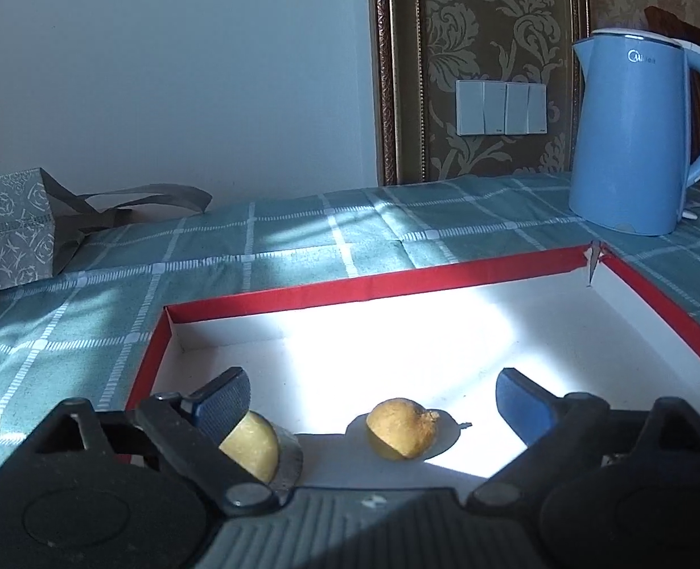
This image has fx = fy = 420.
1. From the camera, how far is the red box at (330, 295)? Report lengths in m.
0.275
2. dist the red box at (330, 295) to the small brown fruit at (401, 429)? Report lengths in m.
0.119
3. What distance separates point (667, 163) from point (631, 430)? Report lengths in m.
0.442
